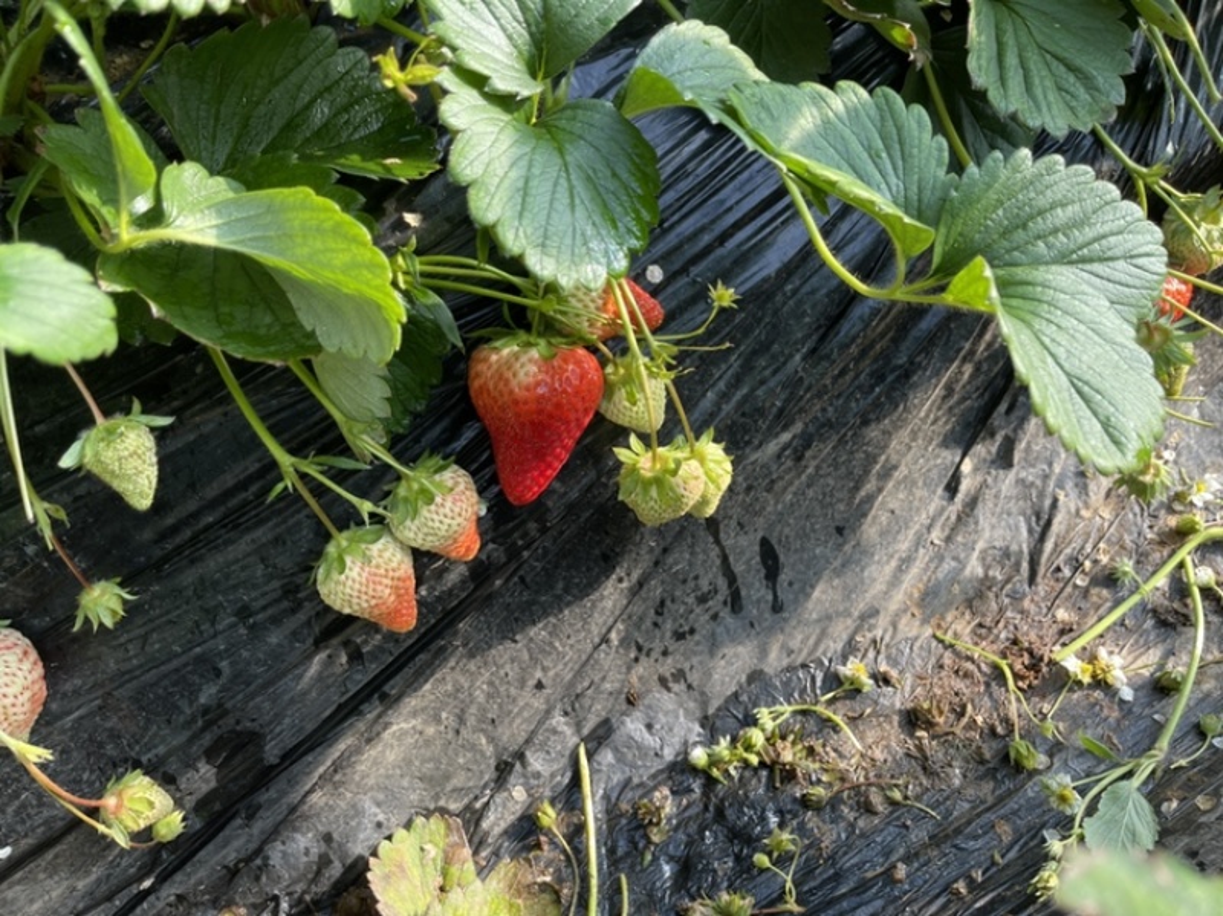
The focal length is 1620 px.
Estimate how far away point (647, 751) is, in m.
0.508
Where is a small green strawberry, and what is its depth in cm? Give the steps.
Location: (121, 454)
Endpoints: (87, 430), (156, 485)
Span in pixels = sqrt((156 - 87)^2 + (485 - 430)^2) = 88 px
Real span: about 2.2 cm
Depth = focal length * real span / span in pixels = 1620 * 2.2 / 88 = 40.5 cm
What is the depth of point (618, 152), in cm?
40.2
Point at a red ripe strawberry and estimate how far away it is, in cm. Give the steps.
Location: (532, 407)
Endpoints: (528, 502), (535, 337)
Span in pixels = sqrt((535 - 528)^2 + (502 - 337)^2) = 165 px
Real span: about 4.6 cm
Depth = focal length * real span / span in pixels = 1620 * 4.6 / 165 = 45.2 cm
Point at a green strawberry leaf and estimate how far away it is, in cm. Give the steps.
Location: (1064, 297)
Endpoints: (1000, 153), (1135, 462)
Span in pixels = sqrt((1135 - 1000)^2 + (462 - 153)^2) = 337 px
Real span: about 8.6 cm
Depth = focal length * real span / span in pixels = 1620 * 8.6 / 337 = 41.3 cm
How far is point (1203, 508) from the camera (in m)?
0.579
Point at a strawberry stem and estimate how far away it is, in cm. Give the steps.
Location: (275, 447)
Endpoints: (205, 347), (338, 535)
Span in pixels = sqrt((338 - 205)^2 + (535 - 347)^2) = 230 px
Real span: about 5.9 cm
Depth = focal length * real span / span in pixels = 1620 * 5.9 / 230 = 41.6 cm
